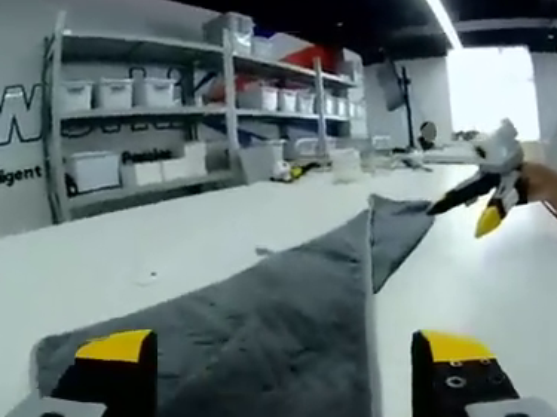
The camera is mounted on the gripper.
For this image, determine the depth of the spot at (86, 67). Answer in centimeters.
About 213 centimeters
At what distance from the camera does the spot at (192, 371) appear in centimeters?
About 21 centimeters
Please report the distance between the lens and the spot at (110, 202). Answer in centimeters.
About 238 centimeters
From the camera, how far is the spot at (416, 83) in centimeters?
About 537 centimeters
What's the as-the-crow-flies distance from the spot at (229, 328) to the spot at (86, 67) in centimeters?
About 277 centimeters
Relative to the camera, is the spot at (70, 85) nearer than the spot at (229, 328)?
No
